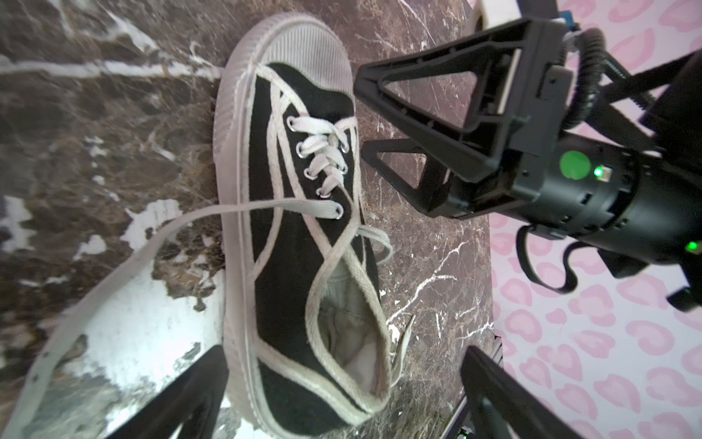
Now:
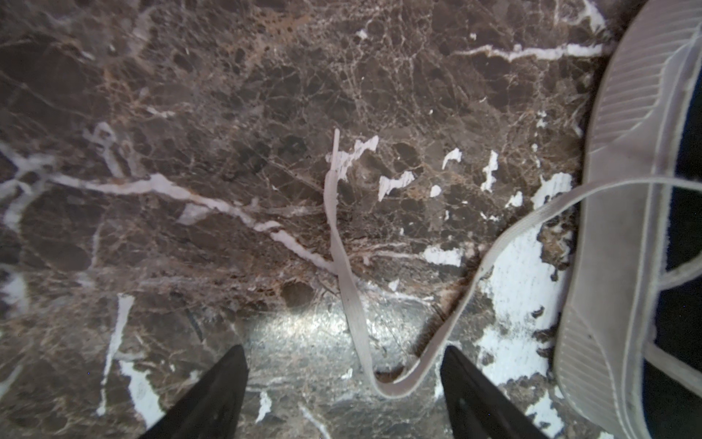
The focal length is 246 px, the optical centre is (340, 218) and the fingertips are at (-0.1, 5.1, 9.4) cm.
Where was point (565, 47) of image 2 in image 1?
[102, 64]
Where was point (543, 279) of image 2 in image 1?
[185, 315]
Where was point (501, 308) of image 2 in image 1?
[128, 376]
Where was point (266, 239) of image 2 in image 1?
out of view
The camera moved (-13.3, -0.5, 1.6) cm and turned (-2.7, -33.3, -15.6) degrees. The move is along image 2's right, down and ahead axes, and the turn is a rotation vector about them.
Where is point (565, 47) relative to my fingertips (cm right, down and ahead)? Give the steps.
In image 1: (102, 64)
Lens distortion: small
With the camera's turn undone = (102, 64) rotated by (2.7, 33.3, 15.6) degrees = (325, 59)
Disparity in x = 325 − 565 = -240 px
Pixels from centre = 325 − 340 = -15 px
Depth = (focal length × move right − pixels from centre × move ahead) / disparity = (246 × (-13.3) − (-15) × 1.6) / (-240) = (-3271.8 − (-24)) / (-240) = -3247.8 / (-240) = 13.5 cm
Right of the camera ≈ 12.4 cm
Down from the camera ≈ -8.8 cm
Offset = (right, down, depth) − fingertips = (12.4, -8.8, 13.5) − (-0.1, 5.1, 9.4) = (12.5, -13.9, 4.1) cm
Between the fingers? no
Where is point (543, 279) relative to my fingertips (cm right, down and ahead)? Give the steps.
In image 1: (185, 315)
Lens distortion: small
With the camera's turn undone = (185, 315) rotated by (2.7, 33.3, 15.6) degrees = (330, 267)
Disparity in x = 330 − 543 = -213 px
Pixels from centre = 330 − 340 = -10 px
Depth = (focal length × move right − pixels from centre × move ahead) / disparity = (246 × (-13.3) − (-10) × 1.6) / (-213) = (-3271.8 − (-16)) / (-213) = -3255.8 / (-213) = 15.3 cm
Right of the camera ≈ 12.7 cm
Down from the camera ≈ 3.5 cm
Offset = (right, down, depth) − fingertips = (12.7, 3.5, 15.3) − (-0.1, 5.1, 9.4) = (12.8, -1.6, 5.9) cm
Between the fingers? no
